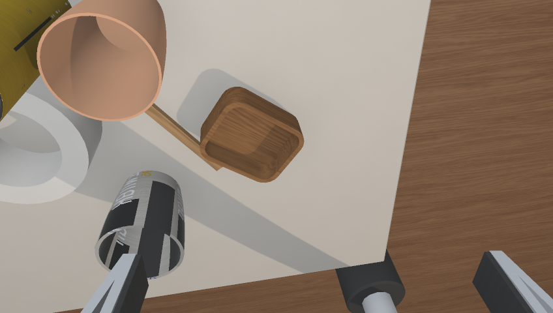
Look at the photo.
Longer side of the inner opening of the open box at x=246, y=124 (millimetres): 75
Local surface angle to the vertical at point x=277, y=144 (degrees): 89
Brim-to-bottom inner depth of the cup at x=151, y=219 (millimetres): 76
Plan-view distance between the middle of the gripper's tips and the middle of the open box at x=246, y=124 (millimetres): 116
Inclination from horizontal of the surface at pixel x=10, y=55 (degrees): 90
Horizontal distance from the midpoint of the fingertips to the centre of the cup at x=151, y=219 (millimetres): 217
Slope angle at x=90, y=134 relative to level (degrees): 90
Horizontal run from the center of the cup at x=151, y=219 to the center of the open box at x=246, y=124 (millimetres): 129
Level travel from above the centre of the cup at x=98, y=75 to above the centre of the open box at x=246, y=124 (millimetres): 141
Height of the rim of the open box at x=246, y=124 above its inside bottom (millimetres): 25
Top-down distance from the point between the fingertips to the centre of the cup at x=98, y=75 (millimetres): 90
